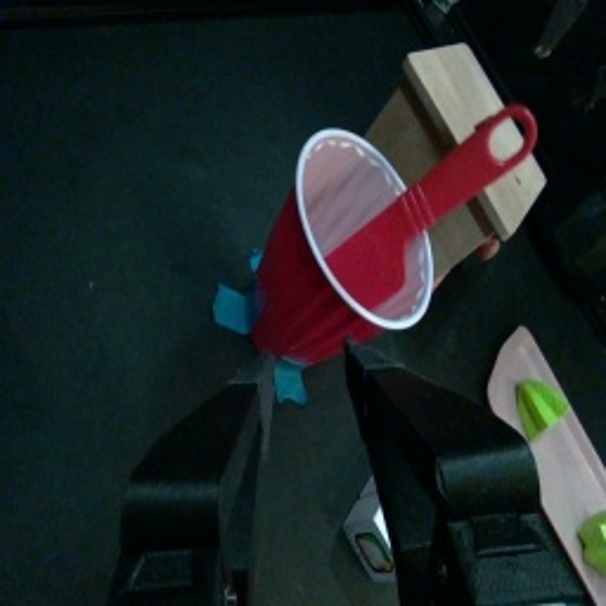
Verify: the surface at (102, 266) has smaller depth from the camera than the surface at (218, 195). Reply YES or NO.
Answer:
YES
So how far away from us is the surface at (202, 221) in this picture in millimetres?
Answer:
320 mm or so.
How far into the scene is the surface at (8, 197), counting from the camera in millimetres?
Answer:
Approximately 250 mm.
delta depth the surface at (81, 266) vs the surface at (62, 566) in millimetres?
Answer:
The gap is 55 mm.
